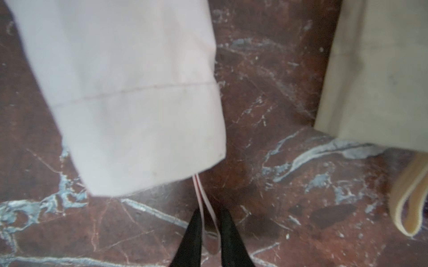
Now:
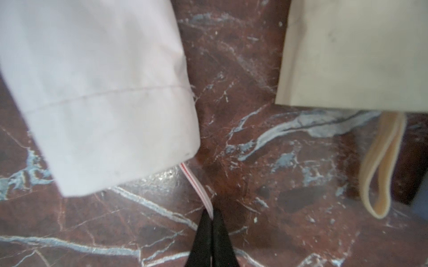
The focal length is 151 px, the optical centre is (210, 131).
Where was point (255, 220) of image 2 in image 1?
[287, 237]
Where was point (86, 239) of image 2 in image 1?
[120, 258]
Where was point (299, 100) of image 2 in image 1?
[350, 135]
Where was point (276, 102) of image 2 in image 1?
[316, 128]
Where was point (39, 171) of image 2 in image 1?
[72, 195]
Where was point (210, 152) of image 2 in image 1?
[246, 174]
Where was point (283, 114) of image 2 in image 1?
[319, 137]
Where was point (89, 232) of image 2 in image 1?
[123, 252]
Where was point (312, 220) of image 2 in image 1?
[341, 235]
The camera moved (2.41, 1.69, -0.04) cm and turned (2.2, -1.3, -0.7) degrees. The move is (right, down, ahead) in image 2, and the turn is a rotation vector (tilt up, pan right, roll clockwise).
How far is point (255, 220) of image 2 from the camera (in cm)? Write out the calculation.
In image 1: (287, 237)
Lens distortion: small, but non-square pixels can throw off triangulation
Estimated depth ≈ 9.8 cm
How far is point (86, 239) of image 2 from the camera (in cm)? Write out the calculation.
In image 1: (120, 258)
Lens distortion: small, but non-square pixels can throw off triangulation
Estimated depth ≈ 10.4 cm
